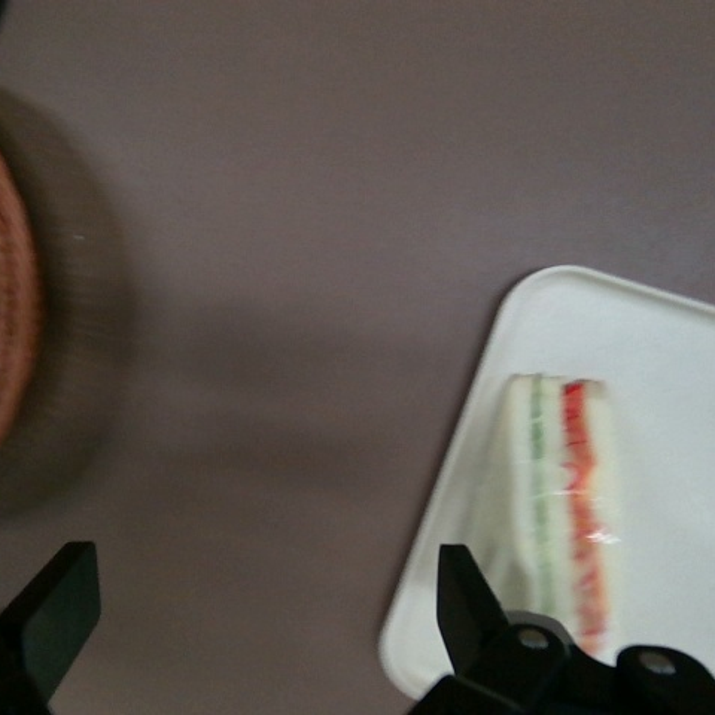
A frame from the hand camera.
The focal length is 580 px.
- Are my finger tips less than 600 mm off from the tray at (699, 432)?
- Yes.
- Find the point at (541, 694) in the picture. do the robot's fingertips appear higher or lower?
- Higher.
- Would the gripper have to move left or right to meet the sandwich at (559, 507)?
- Right.
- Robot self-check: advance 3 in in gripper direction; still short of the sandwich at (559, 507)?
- Yes.
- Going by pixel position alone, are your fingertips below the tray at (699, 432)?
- Yes.
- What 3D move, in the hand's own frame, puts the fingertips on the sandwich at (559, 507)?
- 128 mm right, then 33 mm down, then 104 mm forward.
